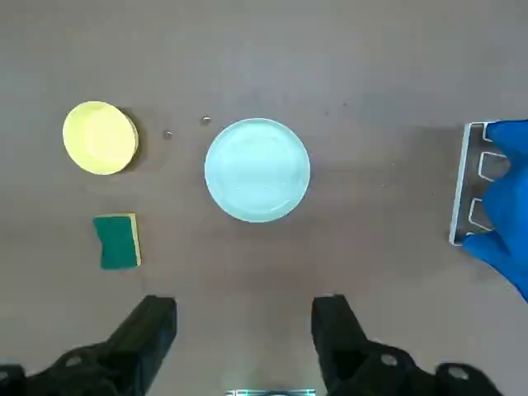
1. If a lidar swept both from the same distance, which of the round pale mint plate at [257, 161] or the sponge at [116, 230] would it hit with more beams?
A) the sponge
B) the round pale mint plate
B) the round pale mint plate
2. Set down on a tray, which would leave less free space on it, the round pale mint plate at [257, 161] or the sponge at [116, 230]?
A) the round pale mint plate
B) the sponge
A) the round pale mint plate
